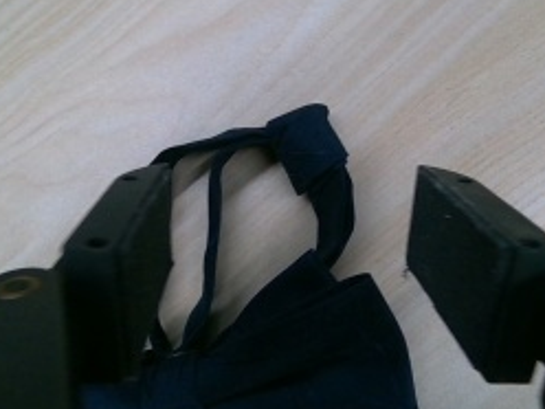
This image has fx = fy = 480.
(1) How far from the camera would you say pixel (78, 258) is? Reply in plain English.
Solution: The distance between the lens and pixel (78, 258) is 0.073 meters.
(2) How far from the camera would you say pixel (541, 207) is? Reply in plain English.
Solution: The distance between the lens and pixel (541, 207) is 0.142 meters.
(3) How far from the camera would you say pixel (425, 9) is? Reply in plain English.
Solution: The distance between the lens and pixel (425, 9) is 0.152 meters.
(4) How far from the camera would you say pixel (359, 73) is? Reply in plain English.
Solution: The distance between the lens and pixel (359, 73) is 0.152 meters.
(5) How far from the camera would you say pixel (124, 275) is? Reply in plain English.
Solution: The distance between the lens and pixel (124, 275) is 0.075 meters.
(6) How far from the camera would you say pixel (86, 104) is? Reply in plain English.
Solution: The distance between the lens and pixel (86, 104) is 0.160 meters.
